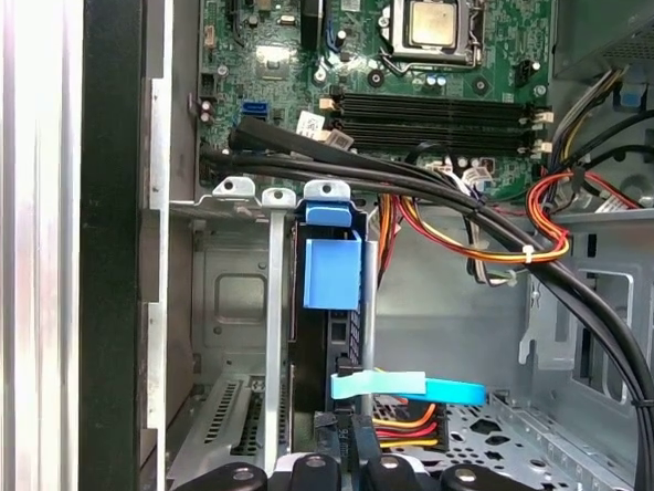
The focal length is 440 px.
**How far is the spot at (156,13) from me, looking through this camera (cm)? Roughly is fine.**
15 cm.

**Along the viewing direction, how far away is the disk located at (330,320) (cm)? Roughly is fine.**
17 cm.

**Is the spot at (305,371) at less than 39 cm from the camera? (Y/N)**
Y.

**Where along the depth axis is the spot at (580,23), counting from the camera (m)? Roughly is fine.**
0.30 m.

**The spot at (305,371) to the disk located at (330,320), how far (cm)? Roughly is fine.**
2 cm.

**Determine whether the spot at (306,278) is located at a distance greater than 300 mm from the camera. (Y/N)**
N.

